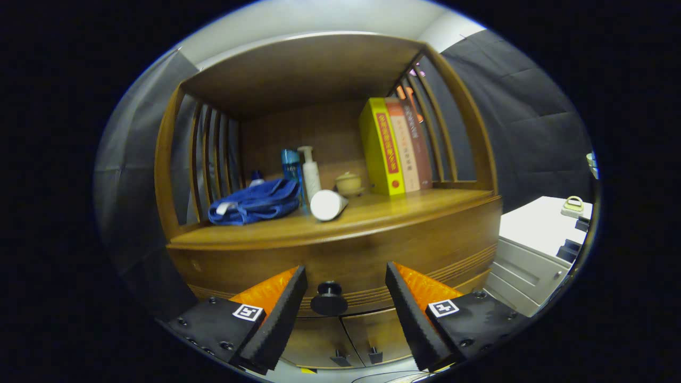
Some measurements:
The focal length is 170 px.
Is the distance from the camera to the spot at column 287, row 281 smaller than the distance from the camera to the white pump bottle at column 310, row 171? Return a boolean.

true

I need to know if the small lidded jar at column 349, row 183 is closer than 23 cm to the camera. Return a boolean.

false

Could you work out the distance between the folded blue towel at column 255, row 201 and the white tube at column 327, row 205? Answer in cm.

around 15.9 cm

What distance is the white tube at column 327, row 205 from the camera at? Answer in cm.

around 21.5 cm

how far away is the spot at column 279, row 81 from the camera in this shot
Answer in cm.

around 33.2 cm

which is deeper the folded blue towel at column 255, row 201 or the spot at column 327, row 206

the folded blue towel at column 255, row 201

